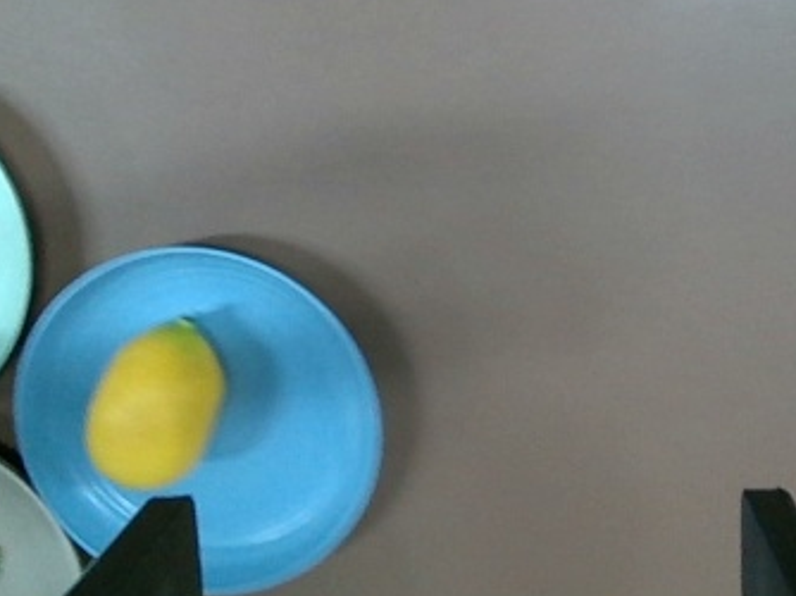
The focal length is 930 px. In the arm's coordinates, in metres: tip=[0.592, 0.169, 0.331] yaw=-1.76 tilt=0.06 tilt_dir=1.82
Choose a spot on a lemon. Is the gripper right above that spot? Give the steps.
Lemon: at (156, 404)
Going straight down, the gripper lands at: (542, 193)
Error right in the image ≈ -0.191 m
Error up in the image ≈ -0.097 m
Image right, in the arm's axes = (cos(yaw), sin(yaw)) = (cos(-1.76), sin(-1.76)) = (-0.188, -0.982)
Image up, in the arm's axes = (-sin(yaw), cos(yaw)) = (0.982, -0.188)
Move = error right × image right + error up × image up = -0.191 × (-0.188, -0.982) + (-0.097) × (0.982, -0.188) = (-0.059, 0.206) m
Target = tip + move = (0.592, 0.169) + (-0.059, 0.206) = (0.533, 0.375) m
Distance to move = √((-0.059)² + 0.206²) = 0.214 m
Lined up (within 0.02 m)? 0.214 ≥ 0.02, so no
